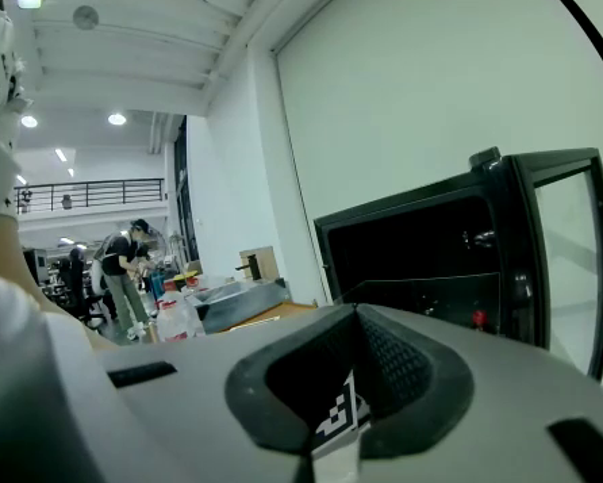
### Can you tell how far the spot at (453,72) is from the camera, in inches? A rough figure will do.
It's roughly 20 inches from the lens.

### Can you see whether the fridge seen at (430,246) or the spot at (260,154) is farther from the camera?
It would be the spot at (260,154).

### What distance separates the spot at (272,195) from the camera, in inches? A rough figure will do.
Roughly 52 inches from the viewpoint.

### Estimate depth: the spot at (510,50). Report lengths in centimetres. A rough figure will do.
That's 29 centimetres.

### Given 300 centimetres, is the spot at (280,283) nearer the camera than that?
yes

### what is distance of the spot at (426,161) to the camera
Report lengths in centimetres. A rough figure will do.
71 centimetres from the camera.

